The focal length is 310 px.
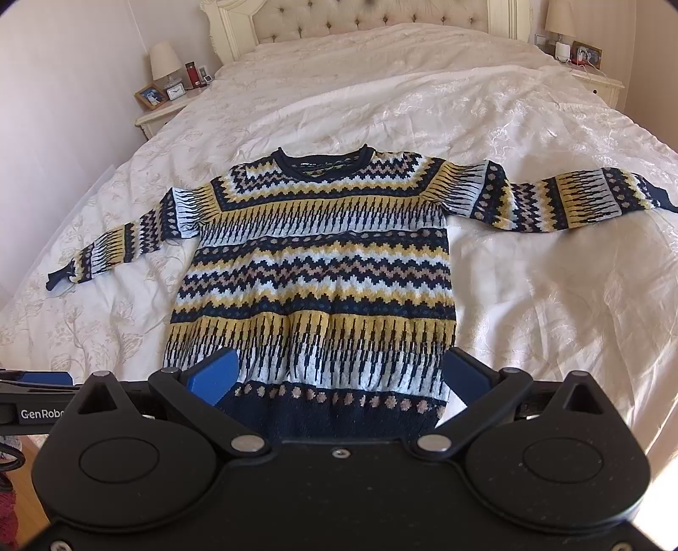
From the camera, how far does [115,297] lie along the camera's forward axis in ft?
1.50

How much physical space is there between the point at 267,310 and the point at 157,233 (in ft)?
1.05

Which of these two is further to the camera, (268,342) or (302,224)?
(302,224)

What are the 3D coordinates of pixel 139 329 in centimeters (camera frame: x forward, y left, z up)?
(40.6, 30.9, -8.2)

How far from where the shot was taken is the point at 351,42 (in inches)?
45.52

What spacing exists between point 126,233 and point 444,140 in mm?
684

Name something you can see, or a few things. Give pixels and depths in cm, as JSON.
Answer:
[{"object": "cream bed", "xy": [530, 126], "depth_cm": 58.9}, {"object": "headboard", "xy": [373, 18], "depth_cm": 130.7}, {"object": "patterned sweater", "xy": [313, 263], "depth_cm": 41.4}]

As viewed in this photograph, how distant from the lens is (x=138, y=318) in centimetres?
42.1

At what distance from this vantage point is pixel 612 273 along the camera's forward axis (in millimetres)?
275

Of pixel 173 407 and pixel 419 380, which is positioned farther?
pixel 419 380

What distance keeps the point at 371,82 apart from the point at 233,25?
1.28 m

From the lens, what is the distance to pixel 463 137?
1.911ft

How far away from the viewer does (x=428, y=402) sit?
11.25 inches

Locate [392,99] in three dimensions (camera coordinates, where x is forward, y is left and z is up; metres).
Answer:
(0.728, -0.129, 0.460)

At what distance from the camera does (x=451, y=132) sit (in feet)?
2.01

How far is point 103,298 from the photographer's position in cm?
45.9

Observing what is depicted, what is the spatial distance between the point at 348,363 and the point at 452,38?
150.4 centimetres

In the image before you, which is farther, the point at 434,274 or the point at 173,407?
the point at 434,274
